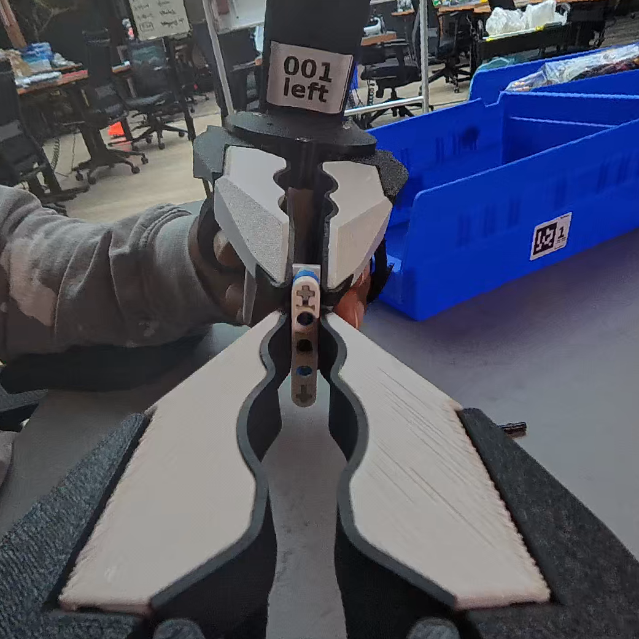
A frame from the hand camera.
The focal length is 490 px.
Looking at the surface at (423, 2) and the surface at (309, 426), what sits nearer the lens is the surface at (309, 426).
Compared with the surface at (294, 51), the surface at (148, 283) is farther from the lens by 11cm.
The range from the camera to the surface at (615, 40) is 489cm.
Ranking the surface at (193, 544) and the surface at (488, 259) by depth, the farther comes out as the surface at (488, 259).
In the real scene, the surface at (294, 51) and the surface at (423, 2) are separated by 244cm, point to point.
